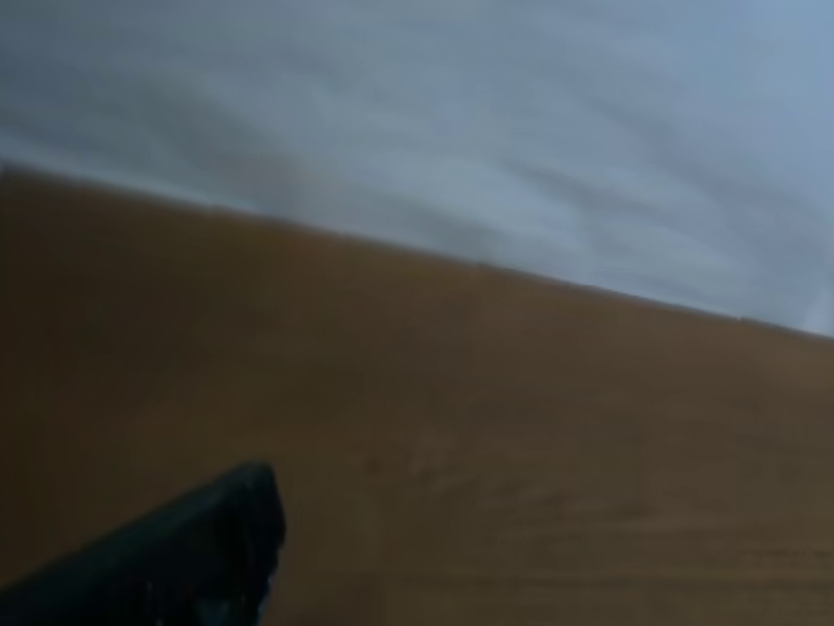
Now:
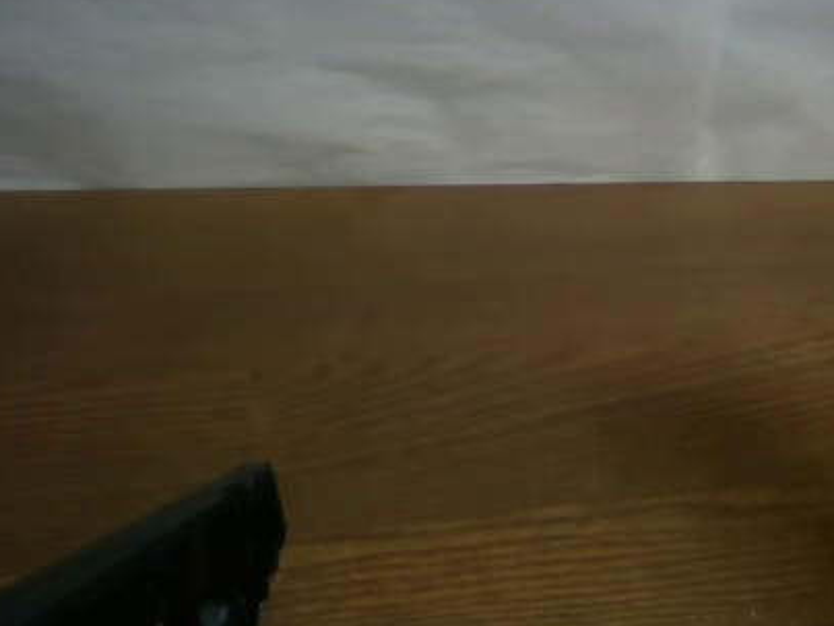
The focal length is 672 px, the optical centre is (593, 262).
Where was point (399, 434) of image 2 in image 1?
[481, 561]
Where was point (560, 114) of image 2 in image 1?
[688, 246]
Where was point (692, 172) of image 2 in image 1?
[800, 324]
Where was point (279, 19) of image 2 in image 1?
[462, 116]
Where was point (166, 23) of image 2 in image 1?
[368, 101]
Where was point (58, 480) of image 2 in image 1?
hidden
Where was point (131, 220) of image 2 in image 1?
[295, 259]
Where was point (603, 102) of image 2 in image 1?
[732, 244]
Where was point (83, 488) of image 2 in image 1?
hidden
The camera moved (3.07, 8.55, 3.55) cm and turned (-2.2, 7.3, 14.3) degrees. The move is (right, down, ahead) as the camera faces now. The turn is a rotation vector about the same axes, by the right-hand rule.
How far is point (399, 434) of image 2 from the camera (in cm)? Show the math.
Same point in image 1: (481, 561)
Lens distortion: small
With the camera's turn undone = (481, 561) rotated by (2.2, -7.3, -14.3) degrees = (470, 566)
Shift in y = 566 - 434 = 132 px
Pixels from centre = 566 - 262 = 304 px
Depth = (focal length * move down - pixels from centre * move ahead) / shift = (672 * 8.55 - 304 * 3.55) / 132 = (5745.6 - 1079.2) / 132 = 4666.4 / 132 = 35.4 cm
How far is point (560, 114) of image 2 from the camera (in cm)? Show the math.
Same point in image 1: (688, 246)
Lens distortion: small
With the camera's turn undone = (688, 246) rotated by (2.2, -7.3, -14.3) degrees = (593, 208)
Shift in y = 208 - 114 = 94 px
Pixels from centre = 208 - 262 = -54 px
Depth = (focal length * move down - pixels from centre * move ahead) / shift = (672 * 8.55 - (-54) * 3.55) / 94 = (5745.6 - (-191.7)) / 94 = 5937.3 / 94 = 63.2 cm
